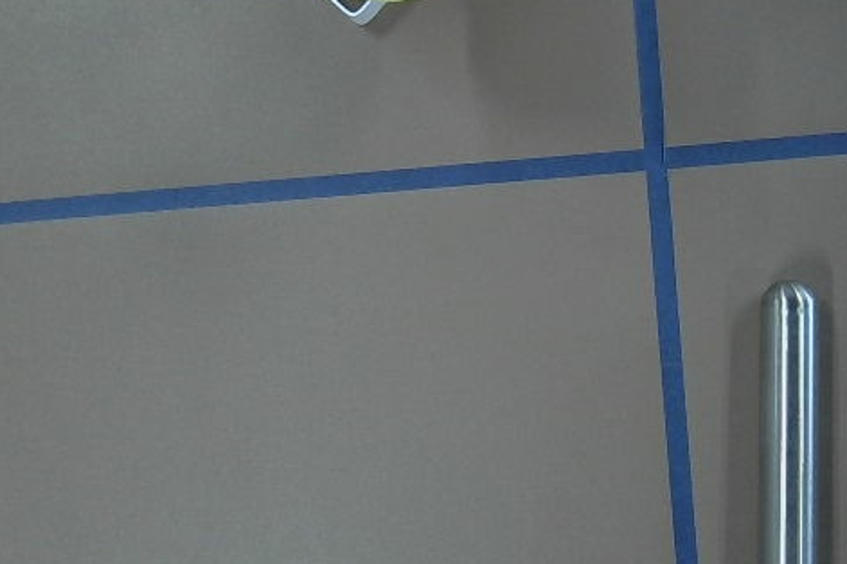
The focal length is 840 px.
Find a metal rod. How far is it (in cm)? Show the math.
Pixel: (788, 428)
Edges: (761, 489), (815, 489)
Span in the image = 815 - 761 = 54 px
True span: about 2.2 cm
Depth = focal length * true span / span in the image = 840 * 2.2 / 54 = 34.2 cm
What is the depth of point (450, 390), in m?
0.383
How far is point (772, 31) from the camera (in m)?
0.375
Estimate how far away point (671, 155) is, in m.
0.377
